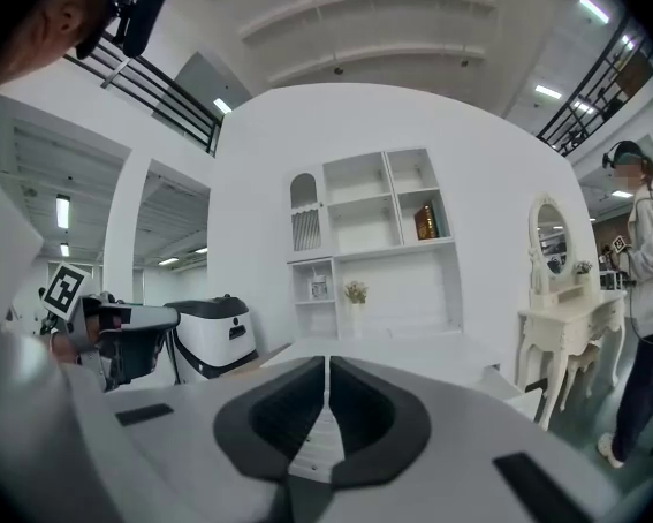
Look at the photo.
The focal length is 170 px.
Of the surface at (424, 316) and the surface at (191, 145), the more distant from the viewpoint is the surface at (191, 145).
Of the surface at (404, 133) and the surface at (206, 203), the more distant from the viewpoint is the surface at (206, 203).
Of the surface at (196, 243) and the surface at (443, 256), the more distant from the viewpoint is the surface at (196, 243).
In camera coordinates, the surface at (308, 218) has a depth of 1.1 meters.
